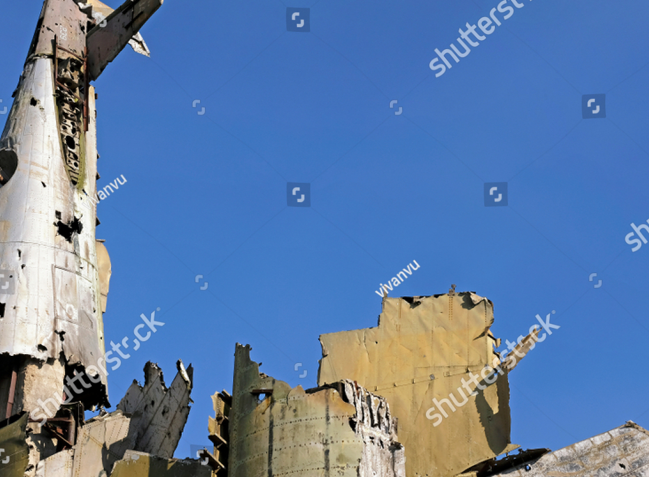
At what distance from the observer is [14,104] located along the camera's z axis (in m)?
44.4

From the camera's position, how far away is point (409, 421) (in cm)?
3543

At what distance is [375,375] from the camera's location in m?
36.4

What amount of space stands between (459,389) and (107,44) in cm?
2349

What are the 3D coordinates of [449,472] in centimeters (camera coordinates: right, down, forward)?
(393, 738, 3408)

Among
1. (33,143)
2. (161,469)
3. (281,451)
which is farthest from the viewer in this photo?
(33,143)

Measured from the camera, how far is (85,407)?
38936mm

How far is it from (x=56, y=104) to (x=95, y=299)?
8.97m

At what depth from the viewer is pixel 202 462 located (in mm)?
33445

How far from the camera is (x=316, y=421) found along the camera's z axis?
2802 centimetres

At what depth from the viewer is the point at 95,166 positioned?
44.9m

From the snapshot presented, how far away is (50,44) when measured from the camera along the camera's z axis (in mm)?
46310

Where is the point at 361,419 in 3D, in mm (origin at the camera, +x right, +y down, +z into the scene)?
(978, 4760, 28362)

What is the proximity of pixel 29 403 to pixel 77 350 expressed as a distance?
2.83 metres

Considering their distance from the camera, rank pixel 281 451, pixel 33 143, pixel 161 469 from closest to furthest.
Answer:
pixel 281 451 < pixel 161 469 < pixel 33 143

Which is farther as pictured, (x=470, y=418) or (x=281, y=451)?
(x=470, y=418)

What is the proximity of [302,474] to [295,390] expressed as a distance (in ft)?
7.76

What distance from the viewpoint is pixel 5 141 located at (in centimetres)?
4271

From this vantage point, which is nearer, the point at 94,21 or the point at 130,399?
the point at 130,399

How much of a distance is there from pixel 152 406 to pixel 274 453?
10.5 m

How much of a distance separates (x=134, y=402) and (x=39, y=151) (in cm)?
1094

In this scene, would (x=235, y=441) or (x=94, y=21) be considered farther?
(x=94, y=21)

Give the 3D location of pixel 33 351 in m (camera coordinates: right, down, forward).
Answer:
(-10.01, 3.91, 36.75)
